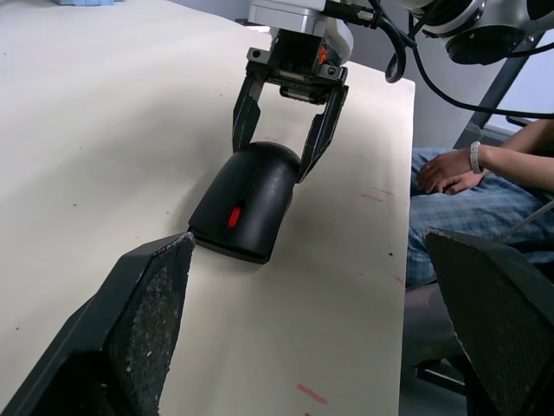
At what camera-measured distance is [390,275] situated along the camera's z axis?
24.1 cm

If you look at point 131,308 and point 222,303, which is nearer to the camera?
point 131,308

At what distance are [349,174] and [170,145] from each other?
0.570 feet

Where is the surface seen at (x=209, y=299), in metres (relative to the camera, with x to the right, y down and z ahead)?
(-0.040, 0.051, 0.193)

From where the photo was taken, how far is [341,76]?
24.0 cm

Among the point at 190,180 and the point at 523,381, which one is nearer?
the point at 523,381

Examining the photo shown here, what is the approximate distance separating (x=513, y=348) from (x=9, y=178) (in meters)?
0.295

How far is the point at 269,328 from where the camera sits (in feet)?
0.612

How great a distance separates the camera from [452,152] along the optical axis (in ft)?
2.887

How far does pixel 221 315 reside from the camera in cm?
18.7

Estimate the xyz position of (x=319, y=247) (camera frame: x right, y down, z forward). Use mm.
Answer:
(29, 28, 248)

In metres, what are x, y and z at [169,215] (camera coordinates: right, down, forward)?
(-0.078, 0.004, 0.240)

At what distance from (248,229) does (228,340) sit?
0.226ft

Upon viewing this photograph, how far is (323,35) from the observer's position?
0.208 m

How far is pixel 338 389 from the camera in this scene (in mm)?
169

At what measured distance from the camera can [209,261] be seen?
21.5cm

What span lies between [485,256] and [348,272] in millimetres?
162

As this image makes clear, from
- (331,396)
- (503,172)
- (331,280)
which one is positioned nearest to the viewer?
(331,396)

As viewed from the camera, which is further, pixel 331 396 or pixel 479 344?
pixel 331 396

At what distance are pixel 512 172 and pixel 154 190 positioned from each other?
0.846 meters

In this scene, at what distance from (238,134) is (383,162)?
0.616ft

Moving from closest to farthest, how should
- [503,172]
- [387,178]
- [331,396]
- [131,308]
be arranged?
1. [131,308]
2. [331,396]
3. [387,178]
4. [503,172]

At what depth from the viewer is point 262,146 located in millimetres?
260
